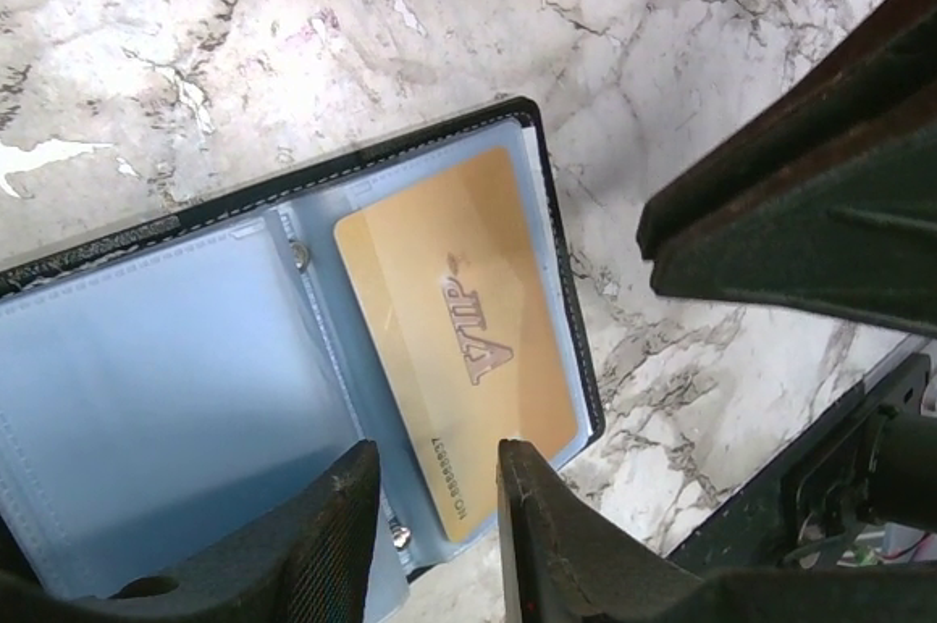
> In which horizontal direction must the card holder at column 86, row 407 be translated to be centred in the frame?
Right
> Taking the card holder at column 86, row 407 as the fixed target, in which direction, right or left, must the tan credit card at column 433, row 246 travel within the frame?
Left
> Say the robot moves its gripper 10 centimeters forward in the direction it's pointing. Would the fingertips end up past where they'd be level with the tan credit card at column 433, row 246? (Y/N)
Y
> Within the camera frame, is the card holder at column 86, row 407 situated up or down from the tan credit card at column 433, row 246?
Down
